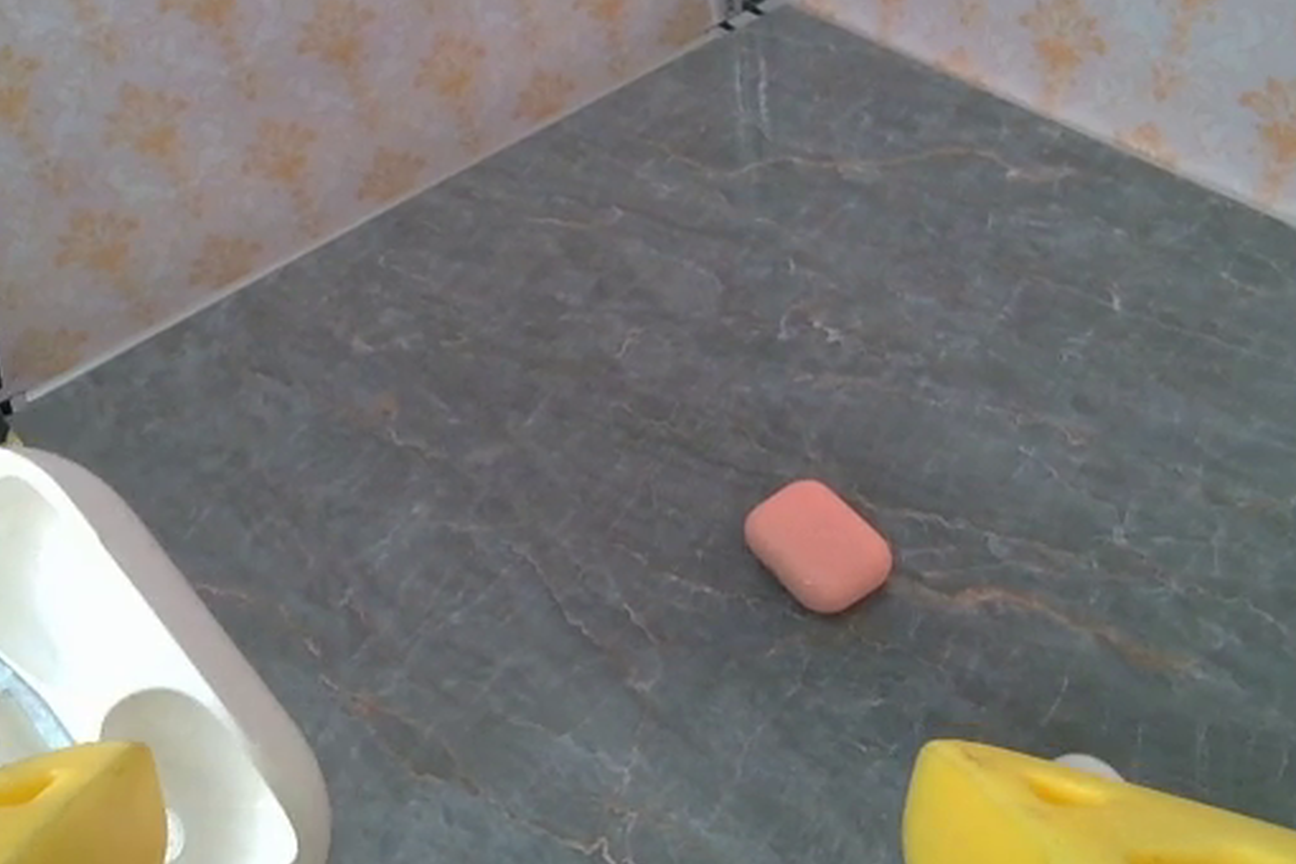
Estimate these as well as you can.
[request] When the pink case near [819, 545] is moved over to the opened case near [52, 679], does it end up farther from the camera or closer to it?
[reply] closer
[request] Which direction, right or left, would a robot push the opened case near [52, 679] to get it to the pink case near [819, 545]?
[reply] right
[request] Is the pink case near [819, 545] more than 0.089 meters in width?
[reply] no
